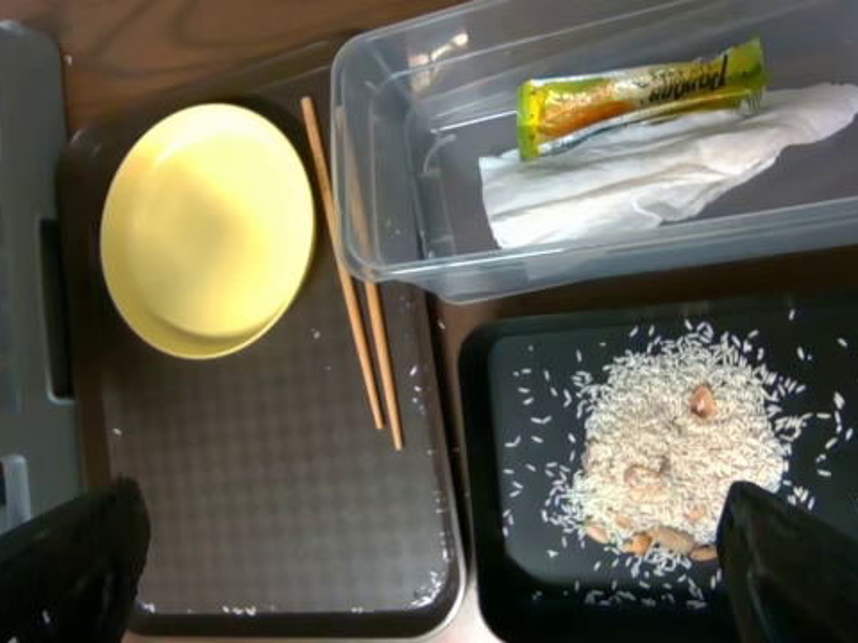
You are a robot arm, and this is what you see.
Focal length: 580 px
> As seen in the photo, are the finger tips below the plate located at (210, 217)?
yes
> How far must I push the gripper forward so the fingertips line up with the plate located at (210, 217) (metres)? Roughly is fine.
~0.36m
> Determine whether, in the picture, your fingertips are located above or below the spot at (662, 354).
below
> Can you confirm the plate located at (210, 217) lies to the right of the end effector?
no
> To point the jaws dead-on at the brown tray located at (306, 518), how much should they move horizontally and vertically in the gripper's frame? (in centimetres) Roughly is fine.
left 9cm / down 22cm
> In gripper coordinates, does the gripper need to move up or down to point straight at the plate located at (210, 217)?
down
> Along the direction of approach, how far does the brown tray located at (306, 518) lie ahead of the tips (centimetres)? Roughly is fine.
~24cm
